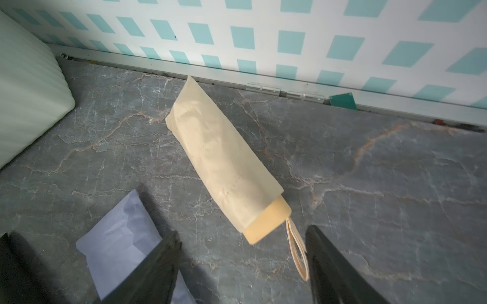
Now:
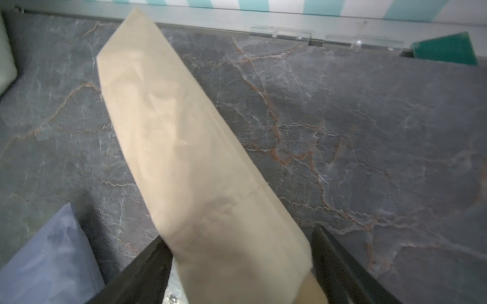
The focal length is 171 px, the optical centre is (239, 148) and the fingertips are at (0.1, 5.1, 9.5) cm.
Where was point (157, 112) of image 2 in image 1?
[210, 130]
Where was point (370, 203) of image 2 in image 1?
[311, 173]
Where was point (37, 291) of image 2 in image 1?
[124, 240]
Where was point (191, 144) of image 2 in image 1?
[229, 144]
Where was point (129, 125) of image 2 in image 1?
[194, 137]
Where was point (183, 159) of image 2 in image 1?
[226, 150]
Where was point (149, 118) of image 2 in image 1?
[206, 133]
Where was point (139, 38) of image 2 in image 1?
[195, 93]
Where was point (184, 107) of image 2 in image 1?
[223, 128]
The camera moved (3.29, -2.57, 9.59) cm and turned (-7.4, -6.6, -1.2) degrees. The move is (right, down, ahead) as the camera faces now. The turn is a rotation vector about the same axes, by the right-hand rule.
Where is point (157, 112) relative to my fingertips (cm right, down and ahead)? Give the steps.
Same point in image 1: (210, 130)
Lens distortion: small
With the camera's turn undone = (210, 130) rotated by (7.4, 6.6, 1.2) degrees = (230, 107)
Shift in x = 230 - 157 = 73 px
Pixels from centre = 230 - 239 = -9 px
Depth = (focal length * move right - pixels from centre * move ahead) / shift = (171 * 3.29 - (-9) * 9.59) / 73 = (562.59 - (-86.31)) / 73 = 648.9 / 73 = 8.9 cm
Right of the camera: about -4.3 cm
Down from the camera: about -1.7 cm
Offset = (right, down, depth) - fingertips = (-4.3, -1.7, 8.9) - (0.1, 5.1, 9.5) = (-4.4, -6.8, -0.6) cm
Between the fingers? no
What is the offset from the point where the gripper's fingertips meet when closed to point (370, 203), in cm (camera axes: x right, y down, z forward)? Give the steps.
Same point in image 1: (311, 173)
Lens distortion: small
With the camera's turn undone = (311, 173) rotated by (7.4, 6.6, 1.2) degrees = (334, 153)
Shift in y = 153 - 203 = -50 px
Pixels from centre = 153 - 148 = 5 px
Depth = (focal length * move down - pixels from centre * move ahead) / shift = (171 * (-2.57) - 5 * 9.59) / (-50) = (-439.47 - 47.95) / (-50) = -487.42 / (-50) = 9.7 cm
Right of the camera = (x - centre x) * depth / focal length = (370 - 239) * 9.7 / 171 = 7.4 cm
Down from the camera = (y - centre y) * depth / focal length = (203 - 148) * 9.7 / 171 = 3.1 cm
Offset = (right, down, depth) - fingertips = (7.4, 3.1, 9.7) - (0.1, 5.1, 9.5) = (7.3, -2.0, 0.2) cm
Between the fingers? no
